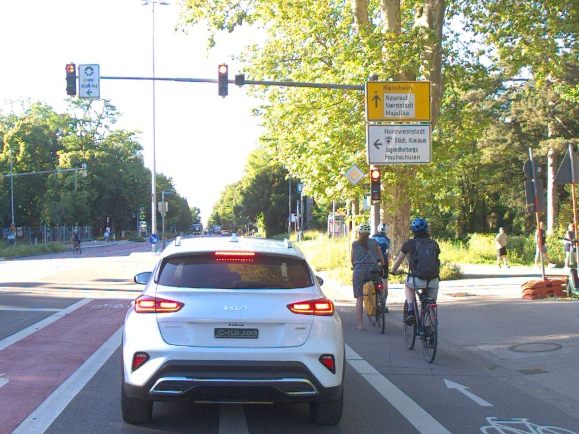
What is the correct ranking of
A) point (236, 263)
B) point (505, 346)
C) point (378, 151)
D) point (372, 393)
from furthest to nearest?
1. point (378, 151)
2. point (505, 346)
3. point (372, 393)
4. point (236, 263)

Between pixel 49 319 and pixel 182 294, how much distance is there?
890 centimetres

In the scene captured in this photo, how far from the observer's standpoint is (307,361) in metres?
6.03

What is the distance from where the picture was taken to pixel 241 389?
6.00m

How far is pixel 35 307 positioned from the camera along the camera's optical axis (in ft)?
54.0

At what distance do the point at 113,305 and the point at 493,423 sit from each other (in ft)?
38.0

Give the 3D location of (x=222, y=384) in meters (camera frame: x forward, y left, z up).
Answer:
(6.00, 0.50, -1.18)

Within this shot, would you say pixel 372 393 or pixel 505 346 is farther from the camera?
pixel 505 346

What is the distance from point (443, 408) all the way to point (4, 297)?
13.8m

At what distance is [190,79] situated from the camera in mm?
22548

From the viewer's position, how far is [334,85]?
2626 cm

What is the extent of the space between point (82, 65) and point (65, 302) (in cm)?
745

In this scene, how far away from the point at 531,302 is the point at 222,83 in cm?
1022

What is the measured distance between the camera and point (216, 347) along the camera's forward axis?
237 inches

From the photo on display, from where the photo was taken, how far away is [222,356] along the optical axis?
5.95m

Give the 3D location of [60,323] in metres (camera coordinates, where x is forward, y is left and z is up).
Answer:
(13.69, 3.89, -1.72)

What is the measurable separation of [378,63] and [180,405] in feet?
60.8

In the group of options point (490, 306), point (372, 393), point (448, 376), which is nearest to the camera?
point (372, 393)

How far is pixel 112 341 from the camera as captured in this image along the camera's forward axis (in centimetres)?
1151

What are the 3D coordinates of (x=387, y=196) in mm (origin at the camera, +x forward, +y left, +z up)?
(25187, -2977, 589)

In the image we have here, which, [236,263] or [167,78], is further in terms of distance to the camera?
[167,78]

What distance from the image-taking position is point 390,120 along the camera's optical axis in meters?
22.5

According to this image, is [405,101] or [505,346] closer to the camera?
[505,346]
